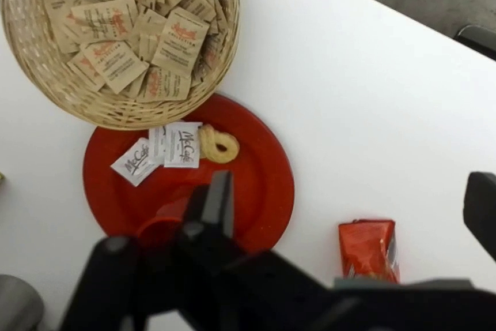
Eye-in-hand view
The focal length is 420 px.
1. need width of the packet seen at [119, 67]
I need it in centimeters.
I'd put it at 4.1 centimeters.
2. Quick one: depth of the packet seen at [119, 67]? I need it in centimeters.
Depth: 43.2 centimeters.
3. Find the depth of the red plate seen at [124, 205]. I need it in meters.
It's roughly 0.534 meters from the lens.
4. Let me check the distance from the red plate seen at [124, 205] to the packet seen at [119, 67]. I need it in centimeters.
It's about 18.9 centimeters.
